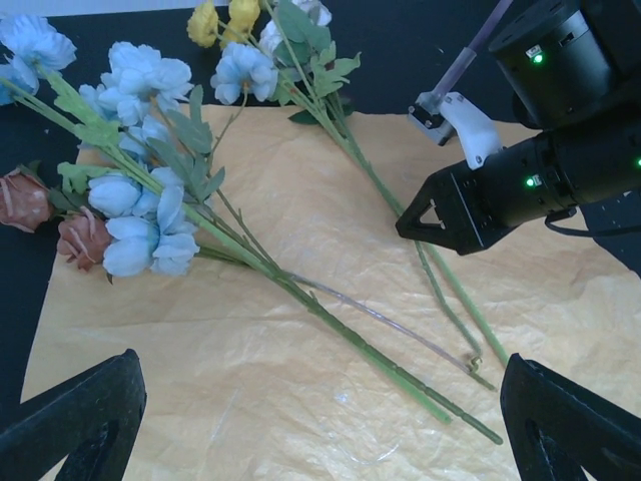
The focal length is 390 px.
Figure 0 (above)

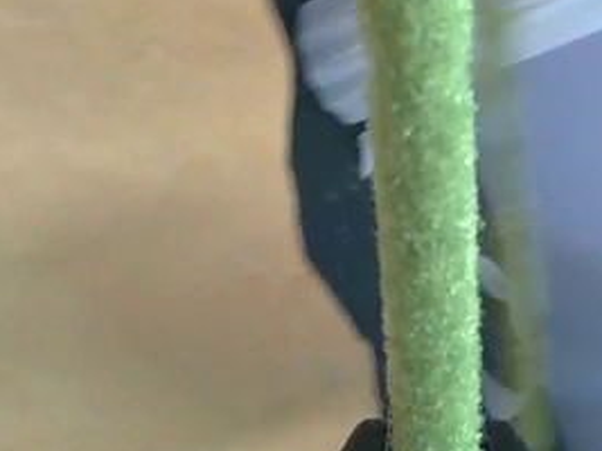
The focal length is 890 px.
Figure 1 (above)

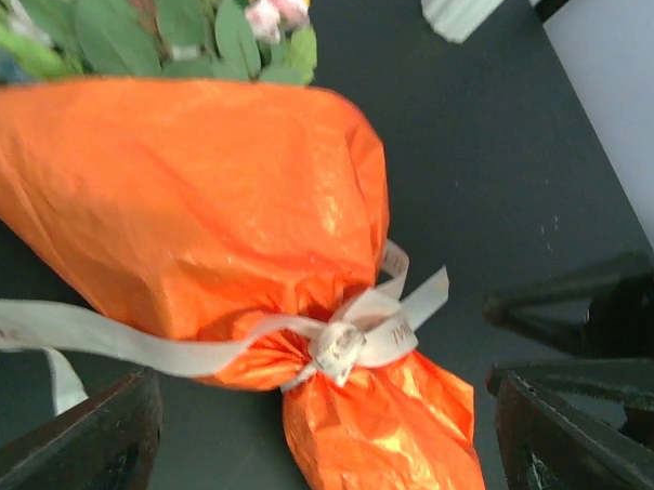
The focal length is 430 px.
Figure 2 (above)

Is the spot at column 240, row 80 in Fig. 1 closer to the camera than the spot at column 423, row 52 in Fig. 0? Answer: Yep.
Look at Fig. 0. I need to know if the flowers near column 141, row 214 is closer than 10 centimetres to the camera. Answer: Nope.
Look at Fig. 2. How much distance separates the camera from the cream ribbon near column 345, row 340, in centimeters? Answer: Around 22.7 centimetres.
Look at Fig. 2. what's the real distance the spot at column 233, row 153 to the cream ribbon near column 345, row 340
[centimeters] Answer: Around 11.9 centimetres.
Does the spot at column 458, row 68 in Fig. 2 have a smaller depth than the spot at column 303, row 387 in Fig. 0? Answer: Nope.
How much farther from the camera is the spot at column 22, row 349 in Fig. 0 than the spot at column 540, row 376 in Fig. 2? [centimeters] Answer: 11.5 centimetres.
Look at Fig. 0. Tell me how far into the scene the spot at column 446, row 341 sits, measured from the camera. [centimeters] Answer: Around 35.0 centimetres.
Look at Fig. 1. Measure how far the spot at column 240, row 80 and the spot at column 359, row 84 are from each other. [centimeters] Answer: Around 9.6 centimetres.
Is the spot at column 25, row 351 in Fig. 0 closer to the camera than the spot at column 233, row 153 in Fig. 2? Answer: Nope.
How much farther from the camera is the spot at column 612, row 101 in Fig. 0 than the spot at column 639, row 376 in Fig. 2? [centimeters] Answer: 4.8 centimetres.
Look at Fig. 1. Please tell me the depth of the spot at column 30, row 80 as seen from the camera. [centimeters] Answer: Around 33.5 centimetres.
